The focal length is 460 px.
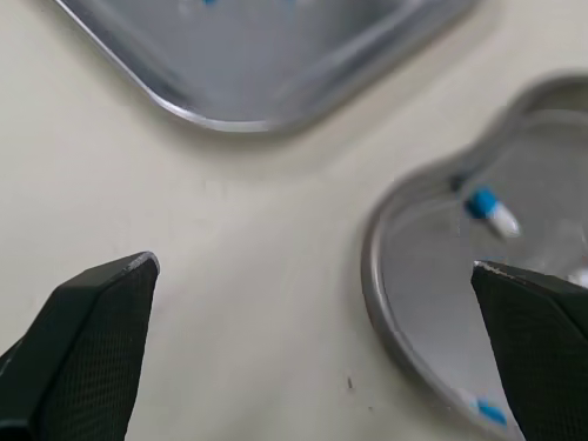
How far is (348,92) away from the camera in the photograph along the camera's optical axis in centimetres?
18.7

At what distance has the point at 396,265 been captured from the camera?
0.543 feet

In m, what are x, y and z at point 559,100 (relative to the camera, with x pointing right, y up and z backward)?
(0.116, 0.052, -0.204)

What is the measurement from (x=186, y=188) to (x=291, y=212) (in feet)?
0.138

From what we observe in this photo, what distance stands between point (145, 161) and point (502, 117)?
0.524ft

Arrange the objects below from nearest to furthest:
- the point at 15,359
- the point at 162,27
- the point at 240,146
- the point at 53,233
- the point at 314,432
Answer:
1. the point at 15,359
2. the point at 314,432
3. the point at 53,233
4. the point at 240,146
5. the point at 162,27

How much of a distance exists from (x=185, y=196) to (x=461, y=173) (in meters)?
0.109

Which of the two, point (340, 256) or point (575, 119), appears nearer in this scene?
point (340, 256)

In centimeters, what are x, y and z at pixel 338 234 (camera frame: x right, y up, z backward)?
(1.7, -0.6, -17.7)

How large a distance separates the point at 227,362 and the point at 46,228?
84mm

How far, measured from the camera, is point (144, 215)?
0.565 feet

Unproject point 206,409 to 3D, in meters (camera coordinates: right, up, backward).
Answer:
(-0.028, -0.060, -0.141)

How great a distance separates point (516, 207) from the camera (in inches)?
7.36

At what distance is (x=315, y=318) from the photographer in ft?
0.529

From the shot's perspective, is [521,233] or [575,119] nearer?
[521,233]

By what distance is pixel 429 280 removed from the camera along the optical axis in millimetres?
166

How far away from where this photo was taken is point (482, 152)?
7.30 inches

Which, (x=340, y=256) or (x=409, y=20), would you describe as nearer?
(x=340, y=256)

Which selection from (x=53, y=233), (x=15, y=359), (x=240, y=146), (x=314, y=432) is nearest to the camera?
(x=15, y=359)

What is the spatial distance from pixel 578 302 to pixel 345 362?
9.4 cm

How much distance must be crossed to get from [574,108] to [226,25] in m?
0.165

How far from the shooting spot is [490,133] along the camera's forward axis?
20.5cm

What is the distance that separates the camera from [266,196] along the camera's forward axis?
0.181 meters
